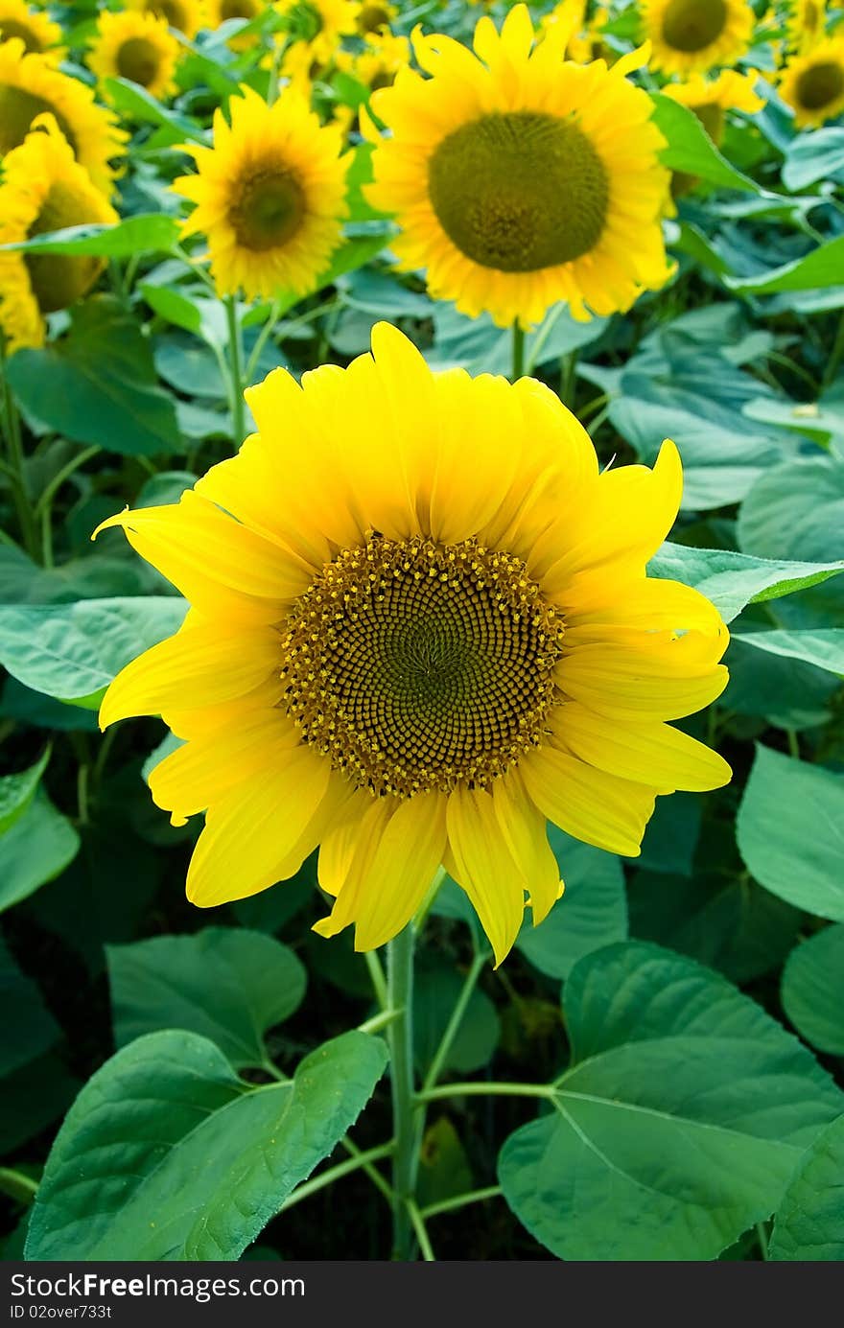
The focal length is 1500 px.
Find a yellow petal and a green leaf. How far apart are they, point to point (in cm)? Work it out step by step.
Yellow petal: pixel (485, 868), depth ≈ 48.9 cm
Green leaf: pixel (192, 1148), depth ≈ 54.5 cm
Offset across the image ≈ 15.2 cm
Depth offset = 54.5 − 48.9 = 5.6 cm
Total distance = √(offset across the image² + depth offset²) = √(15.2² + 5.6²) = 16.2 cm
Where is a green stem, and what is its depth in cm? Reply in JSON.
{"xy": [403, 1085], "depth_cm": 63.2}
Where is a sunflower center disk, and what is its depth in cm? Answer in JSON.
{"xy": [422, 663], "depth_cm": 50.5}
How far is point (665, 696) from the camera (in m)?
0.47
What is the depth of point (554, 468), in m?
0.45
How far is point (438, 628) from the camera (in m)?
0.50
